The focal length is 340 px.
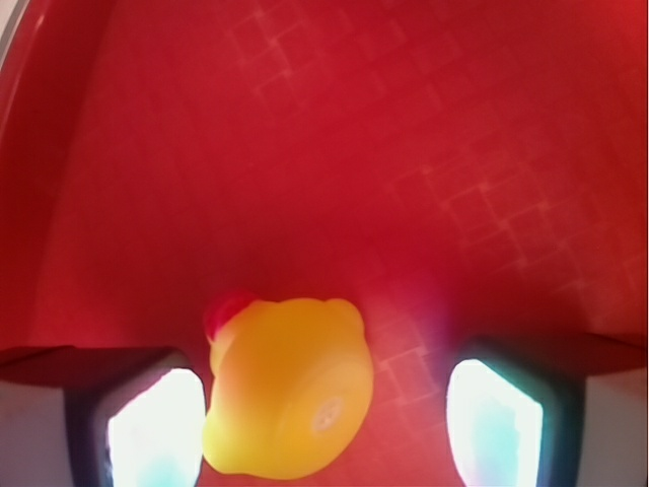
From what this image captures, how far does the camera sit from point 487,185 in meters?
0.08

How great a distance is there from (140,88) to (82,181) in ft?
0.11

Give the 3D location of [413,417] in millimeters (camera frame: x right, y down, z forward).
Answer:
(27, 44, 85)

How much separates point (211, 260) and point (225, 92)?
47 millimetres

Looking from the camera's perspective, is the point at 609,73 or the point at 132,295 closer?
the point at 609,73

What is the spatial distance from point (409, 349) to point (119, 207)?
9.3 cm

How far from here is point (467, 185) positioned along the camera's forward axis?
8.1 centimetres

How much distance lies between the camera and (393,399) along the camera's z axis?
86mm

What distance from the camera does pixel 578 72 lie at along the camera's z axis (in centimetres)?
7.4

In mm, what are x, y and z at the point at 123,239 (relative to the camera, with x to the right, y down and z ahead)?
(-56, -3, 100)

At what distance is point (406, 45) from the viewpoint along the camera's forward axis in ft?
0.27

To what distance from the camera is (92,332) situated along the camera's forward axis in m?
0.10

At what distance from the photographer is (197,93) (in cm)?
9.3

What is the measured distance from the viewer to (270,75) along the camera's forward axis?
0.09 m

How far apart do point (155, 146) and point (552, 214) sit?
10.7cm
